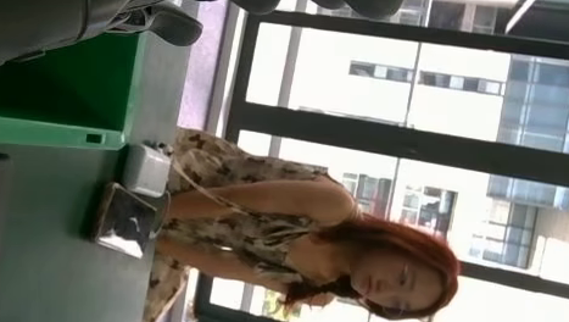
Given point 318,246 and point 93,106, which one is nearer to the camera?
point 93,106

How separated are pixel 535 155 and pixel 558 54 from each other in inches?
23.07

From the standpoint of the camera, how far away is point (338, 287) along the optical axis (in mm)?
1316

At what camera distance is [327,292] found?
131.8 centimetres

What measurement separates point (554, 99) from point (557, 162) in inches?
14.07

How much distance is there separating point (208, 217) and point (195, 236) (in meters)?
0.075

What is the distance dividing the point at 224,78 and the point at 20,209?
3.025m

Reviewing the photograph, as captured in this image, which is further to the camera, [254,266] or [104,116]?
[254,266]

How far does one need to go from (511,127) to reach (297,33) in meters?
1.420

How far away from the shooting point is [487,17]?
3.140 metres

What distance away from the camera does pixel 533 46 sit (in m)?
3.060

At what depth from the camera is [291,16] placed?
346.6 cm

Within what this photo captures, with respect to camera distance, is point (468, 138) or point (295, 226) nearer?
point (295, 226)

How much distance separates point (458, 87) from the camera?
10.400 feet

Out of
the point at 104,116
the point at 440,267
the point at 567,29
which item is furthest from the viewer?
the point at 567,29

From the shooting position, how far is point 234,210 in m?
1.302

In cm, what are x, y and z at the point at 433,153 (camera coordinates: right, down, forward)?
(87.7, -4.7, 317.6)

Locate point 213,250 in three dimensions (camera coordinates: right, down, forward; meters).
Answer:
(-0.182, 0.229, 1.346)

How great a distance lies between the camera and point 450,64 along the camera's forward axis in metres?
3.191

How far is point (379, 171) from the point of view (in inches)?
128.65

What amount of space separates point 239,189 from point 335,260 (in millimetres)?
291

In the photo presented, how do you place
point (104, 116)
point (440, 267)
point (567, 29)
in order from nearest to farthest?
point (104, 116) → point (440, 267) → point (567, 29)

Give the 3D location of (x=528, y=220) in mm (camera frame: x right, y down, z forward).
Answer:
(1359, 331, 3007)
